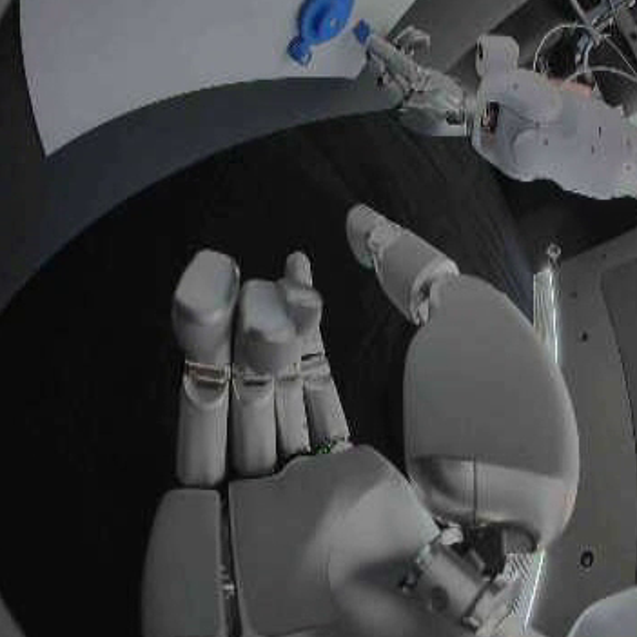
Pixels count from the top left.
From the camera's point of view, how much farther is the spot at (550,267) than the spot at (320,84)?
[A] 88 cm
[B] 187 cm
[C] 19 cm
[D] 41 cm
[B]
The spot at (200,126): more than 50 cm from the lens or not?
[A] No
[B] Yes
[A]
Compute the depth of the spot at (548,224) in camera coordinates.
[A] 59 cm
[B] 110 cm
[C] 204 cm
[C]
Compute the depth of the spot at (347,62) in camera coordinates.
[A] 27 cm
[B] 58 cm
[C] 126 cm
[A]
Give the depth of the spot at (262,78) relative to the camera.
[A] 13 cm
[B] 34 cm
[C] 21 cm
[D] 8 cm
[C]
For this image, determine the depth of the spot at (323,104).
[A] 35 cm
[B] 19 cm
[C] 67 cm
[A]
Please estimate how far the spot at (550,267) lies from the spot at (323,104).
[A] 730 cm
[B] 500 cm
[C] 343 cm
[C]
